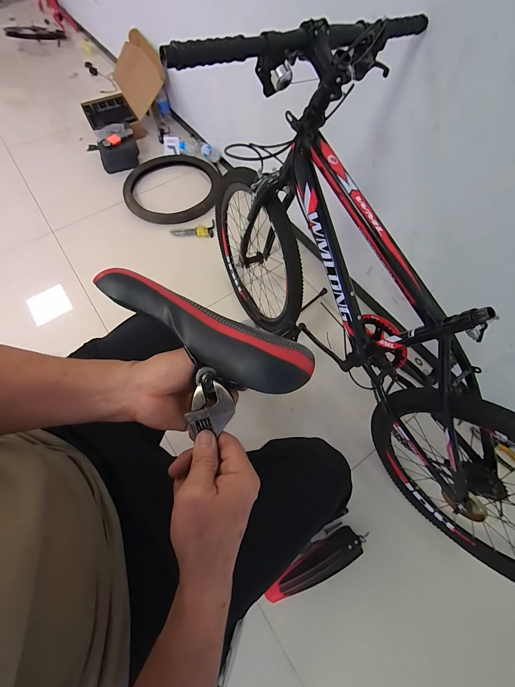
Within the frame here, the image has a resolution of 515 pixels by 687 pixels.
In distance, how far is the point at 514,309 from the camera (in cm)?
73.4

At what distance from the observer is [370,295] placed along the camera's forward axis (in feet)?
3.479

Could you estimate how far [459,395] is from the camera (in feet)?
1.801

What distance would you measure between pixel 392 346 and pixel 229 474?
49.6 centimetres

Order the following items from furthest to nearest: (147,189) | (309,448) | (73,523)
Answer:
(147,189) → (309,448) → (73,523)

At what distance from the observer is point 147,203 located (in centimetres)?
141.3

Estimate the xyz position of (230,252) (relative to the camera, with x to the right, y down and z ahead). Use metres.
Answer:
(-0.106, -0.357, 1.116)

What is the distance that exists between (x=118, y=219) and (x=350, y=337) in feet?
4.147

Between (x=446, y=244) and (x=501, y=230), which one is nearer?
(x=501, y=230)

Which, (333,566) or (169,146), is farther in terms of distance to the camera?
(169,146)

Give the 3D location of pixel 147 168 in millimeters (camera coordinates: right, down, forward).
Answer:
(-590, -937, 1517)

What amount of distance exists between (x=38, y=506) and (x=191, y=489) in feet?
0.418

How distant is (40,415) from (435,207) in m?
0.947

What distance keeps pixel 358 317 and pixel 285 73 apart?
47.6 cm

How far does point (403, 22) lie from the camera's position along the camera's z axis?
20.63 inches

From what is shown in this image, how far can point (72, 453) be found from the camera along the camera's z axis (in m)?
0.351

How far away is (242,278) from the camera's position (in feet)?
3.728

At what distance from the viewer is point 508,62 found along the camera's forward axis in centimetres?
54.8

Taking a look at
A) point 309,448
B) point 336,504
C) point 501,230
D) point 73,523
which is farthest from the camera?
point 501,230

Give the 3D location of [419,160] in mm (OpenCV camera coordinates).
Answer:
(415, -468, 725)

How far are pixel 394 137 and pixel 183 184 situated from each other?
107.8 centimetres

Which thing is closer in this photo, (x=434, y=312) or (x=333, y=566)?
(x=434, y=312)

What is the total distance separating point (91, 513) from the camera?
0.301 m
